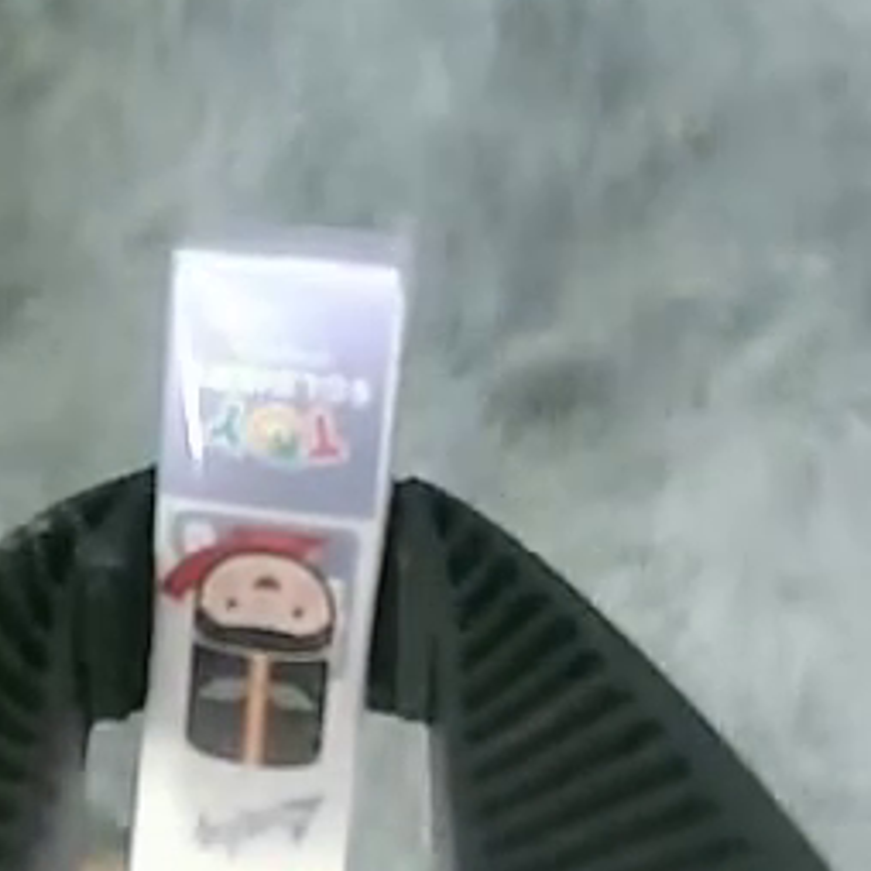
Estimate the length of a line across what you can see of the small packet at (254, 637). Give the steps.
Physical span: about 1.7 cm
Endpoints: (157, 631), (369, 646)
Apparent span = sqrt((369 - 157)^2 + (646 - 631)^2) = 213 px
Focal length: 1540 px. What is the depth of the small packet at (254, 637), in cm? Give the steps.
Distance = focal length * physical span / apparent span = 1540 * 1.7 / 213 = 12.3 cm
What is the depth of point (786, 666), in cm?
18.0
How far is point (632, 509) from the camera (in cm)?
17.5
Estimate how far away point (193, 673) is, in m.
0.125
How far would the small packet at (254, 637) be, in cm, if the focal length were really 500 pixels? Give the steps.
Distance = focal length * physical span / apparent span = 500 * 1.7 / 213 = 4.0 cm
